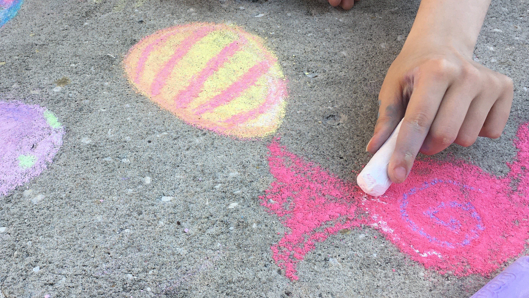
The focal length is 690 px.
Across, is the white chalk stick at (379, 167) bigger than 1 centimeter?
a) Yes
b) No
a) Yes
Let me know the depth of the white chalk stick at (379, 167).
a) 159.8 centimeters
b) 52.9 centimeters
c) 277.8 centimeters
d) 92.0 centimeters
b) 52.9 centimeters
